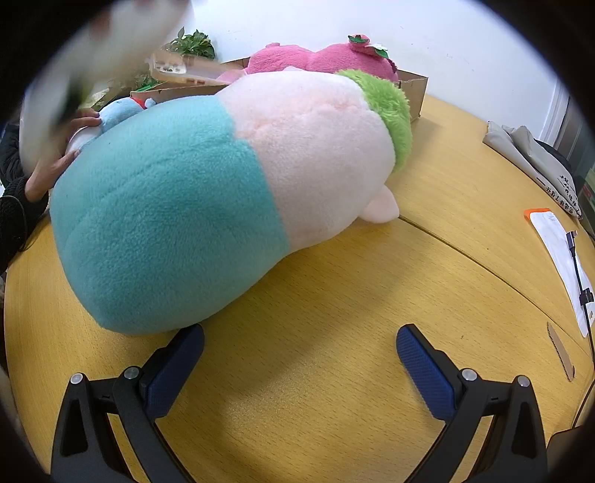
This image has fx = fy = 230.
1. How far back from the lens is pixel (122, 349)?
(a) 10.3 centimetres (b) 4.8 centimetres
(a)
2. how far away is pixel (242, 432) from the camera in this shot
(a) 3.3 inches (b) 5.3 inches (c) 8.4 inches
(a)
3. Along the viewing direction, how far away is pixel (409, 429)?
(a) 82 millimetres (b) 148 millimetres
(a)
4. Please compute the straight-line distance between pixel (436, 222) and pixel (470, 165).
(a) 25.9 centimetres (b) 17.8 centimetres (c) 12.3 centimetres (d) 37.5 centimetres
(b)
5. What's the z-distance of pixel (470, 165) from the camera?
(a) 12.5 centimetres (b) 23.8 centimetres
(b)
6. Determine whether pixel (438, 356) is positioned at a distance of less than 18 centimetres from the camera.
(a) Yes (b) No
(a)
